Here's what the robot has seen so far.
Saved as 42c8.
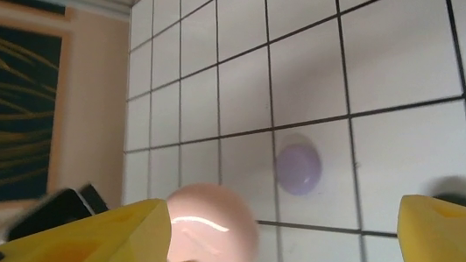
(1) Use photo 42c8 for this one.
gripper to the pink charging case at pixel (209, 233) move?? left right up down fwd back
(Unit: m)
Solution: left: 0.030 m; down: 0.047 m; forward: 0.034 m
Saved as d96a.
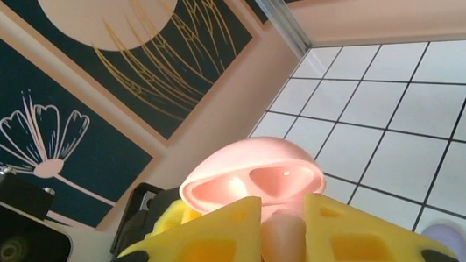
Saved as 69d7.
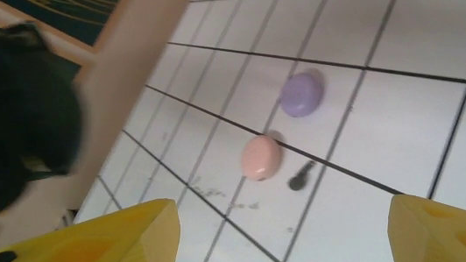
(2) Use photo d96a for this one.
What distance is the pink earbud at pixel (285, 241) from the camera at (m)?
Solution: 0.084 m
